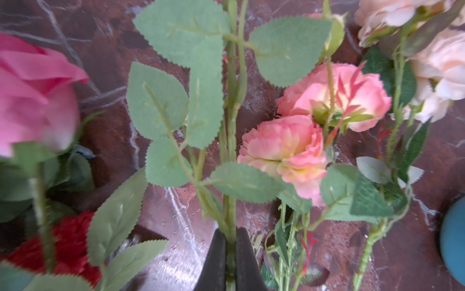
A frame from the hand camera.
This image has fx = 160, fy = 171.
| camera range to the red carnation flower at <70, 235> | 11.2 centimetres |
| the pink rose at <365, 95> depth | 11.1 centimetres |
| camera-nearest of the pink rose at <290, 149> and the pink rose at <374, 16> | The pink rose at <290, 149> |
